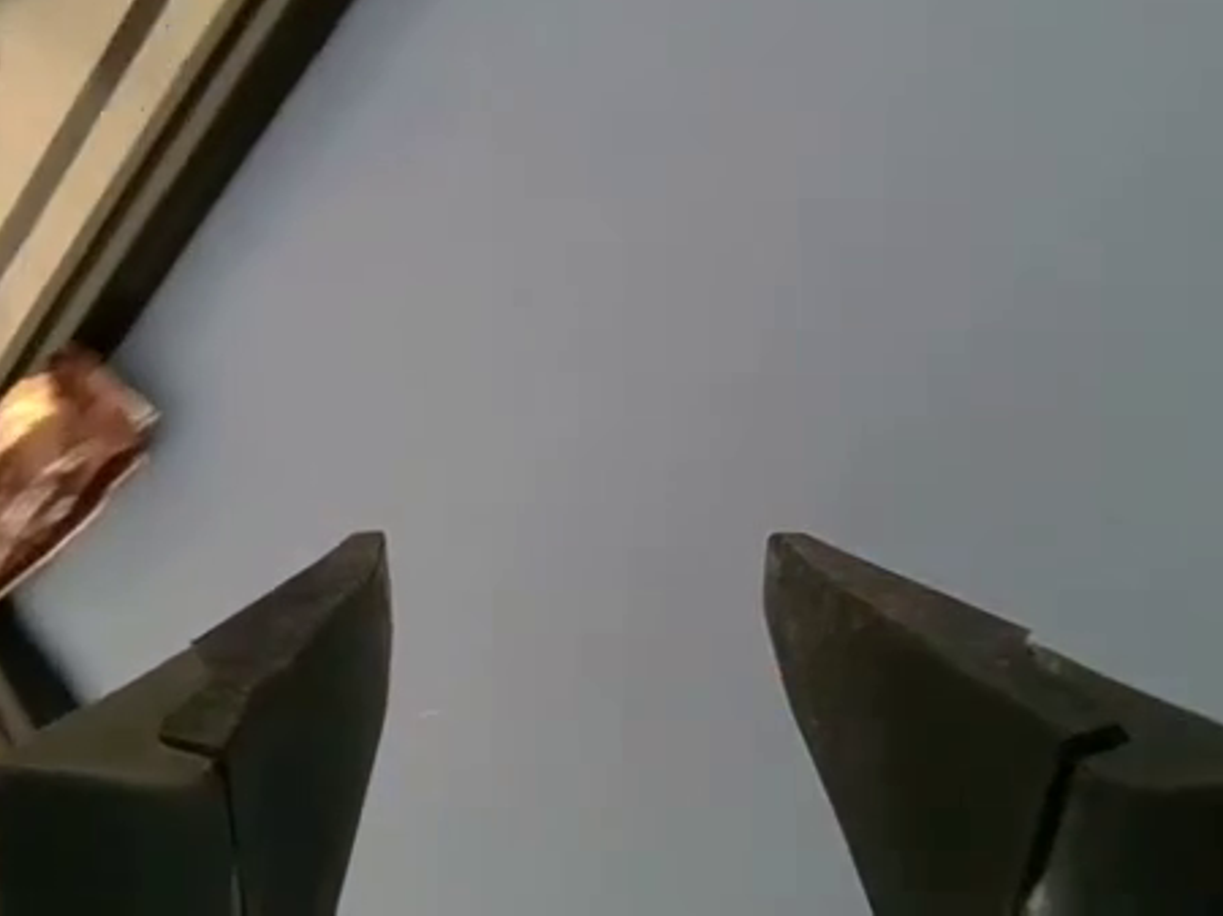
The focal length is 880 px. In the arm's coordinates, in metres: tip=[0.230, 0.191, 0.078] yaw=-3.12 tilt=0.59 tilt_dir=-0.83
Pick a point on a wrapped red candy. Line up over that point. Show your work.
Wrapped red candy: pixel (25, 490)
Spot straight below the gripper: (707, 557)
Gap right in the picture ≈ -0.179 m
Gap up in the picture ≈ 0.016 m
Picture right, in the arm's axes = (cos(yaw), sin(yaw)) = (cos(-3.12), sin(-3.12)) = (-1.000, -0.022)
Picture up, in the arm's axes = (-sin(yaw), cos(yaw)) = (0.022, -1.000)
Move = gap right × picture right + gap up × picture up = -0.179 × (-1.000, -0.022) + 0.016 × (0.022, -1.000) = (0.179, -0.012) m
Target = tip + move = (0.230, 0.191) + (0.179, -0.012) = (0.409, 0.179) m
Distance to move = √(0.179² + (-0.012)²) = 0.179 m
Lined up to begin with (within 0.02 m)? 0.179 ≥ 0.02, so no
